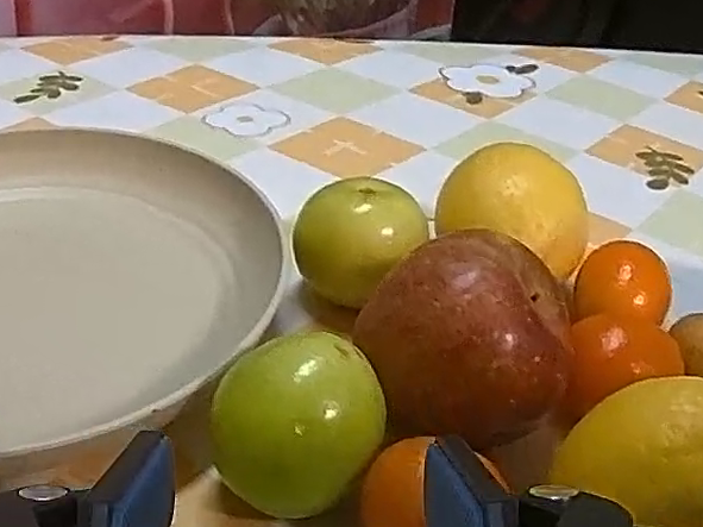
Which of the image's two halves, right or left, should you print if you want the part of the beige plate at (5, 301) in the print?
Answer: left
Hooking the beige plate at (5, 301) and towing it leftward across the picture would take it which way, toward the centre or away from the centre?
Answer: away from the centre
